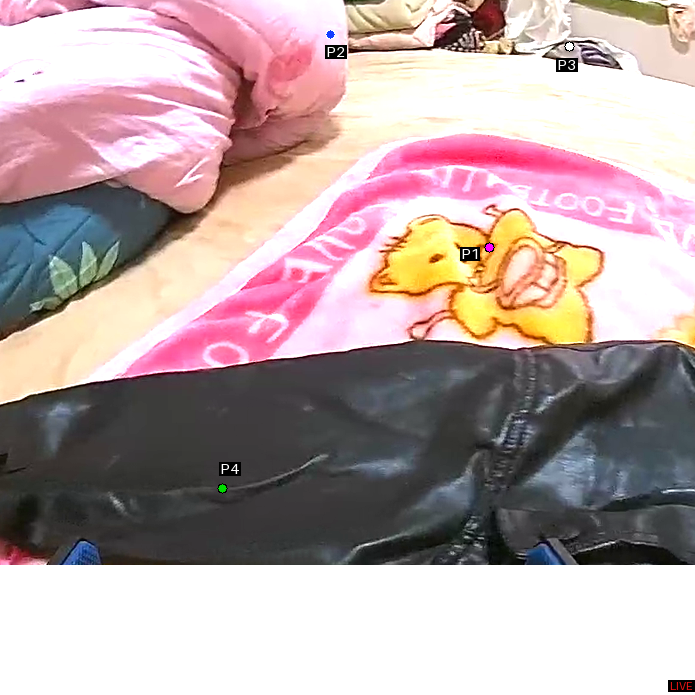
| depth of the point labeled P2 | 73.0 cm |
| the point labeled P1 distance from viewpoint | 46.3 cm |
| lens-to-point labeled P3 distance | 210.8 cm |
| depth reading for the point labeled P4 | 24.4 cm |
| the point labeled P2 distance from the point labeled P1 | 45.7 cm |
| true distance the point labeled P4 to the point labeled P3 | 248.2 cm |
